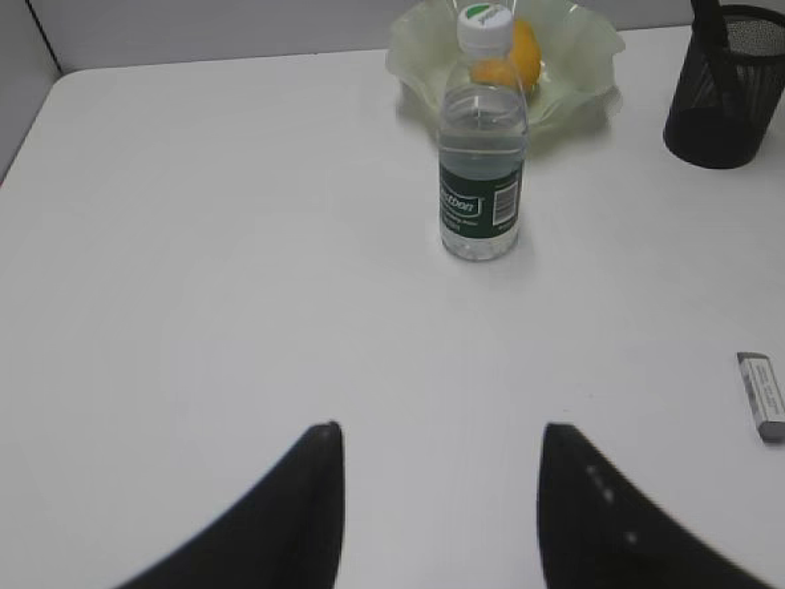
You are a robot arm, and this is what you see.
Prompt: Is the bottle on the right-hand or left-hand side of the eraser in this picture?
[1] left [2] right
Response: 1

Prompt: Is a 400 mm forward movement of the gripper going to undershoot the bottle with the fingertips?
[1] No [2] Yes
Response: 1

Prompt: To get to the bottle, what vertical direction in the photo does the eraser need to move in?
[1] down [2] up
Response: 2

